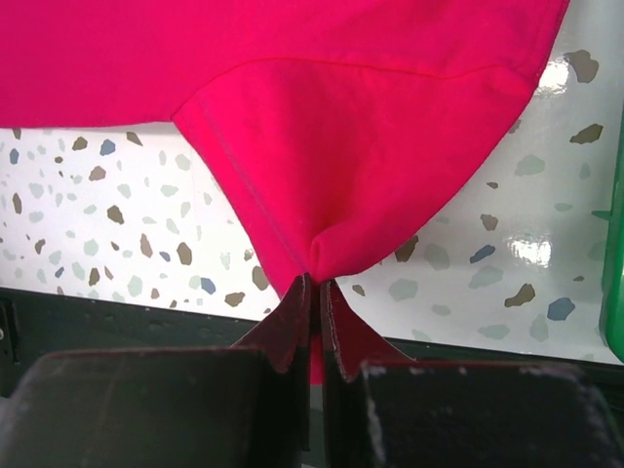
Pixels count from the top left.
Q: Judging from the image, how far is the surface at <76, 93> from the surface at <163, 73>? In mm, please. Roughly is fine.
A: 82
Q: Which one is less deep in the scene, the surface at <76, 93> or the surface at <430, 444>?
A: surface at <430, 444>
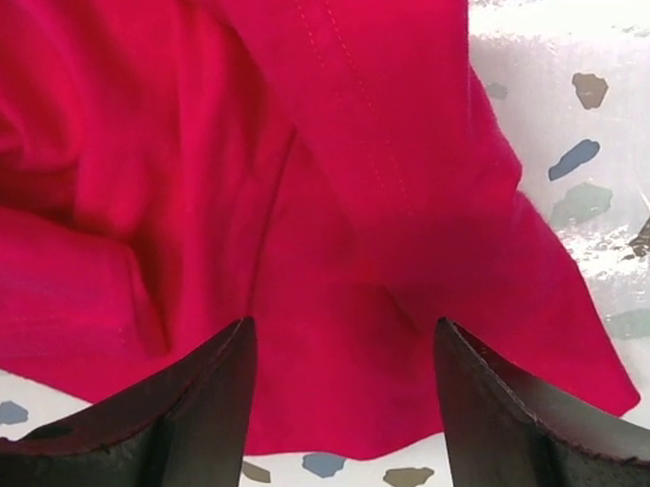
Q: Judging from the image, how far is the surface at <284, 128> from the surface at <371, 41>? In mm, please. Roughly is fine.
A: 44
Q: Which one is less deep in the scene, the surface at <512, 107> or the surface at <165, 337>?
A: surface at <512, 107>
